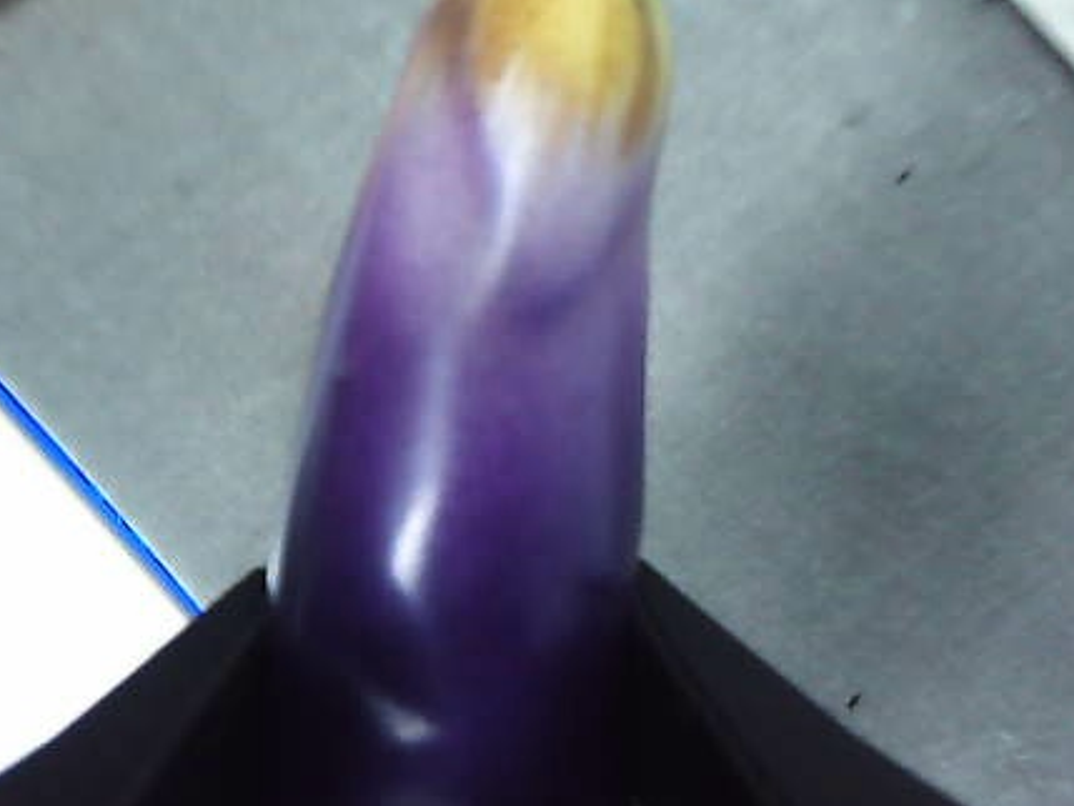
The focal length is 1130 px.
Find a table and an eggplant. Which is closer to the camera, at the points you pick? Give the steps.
Table: pixel (822, 364), depth ≈ 35.7 cm
Eggplant: pixel (484, 489), depth ≈ 8.5 cm
Comparison: 8.5 < 35.7
Answer: eggplant
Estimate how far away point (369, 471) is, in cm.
8.7
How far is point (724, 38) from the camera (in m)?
0.37
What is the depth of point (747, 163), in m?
0.36
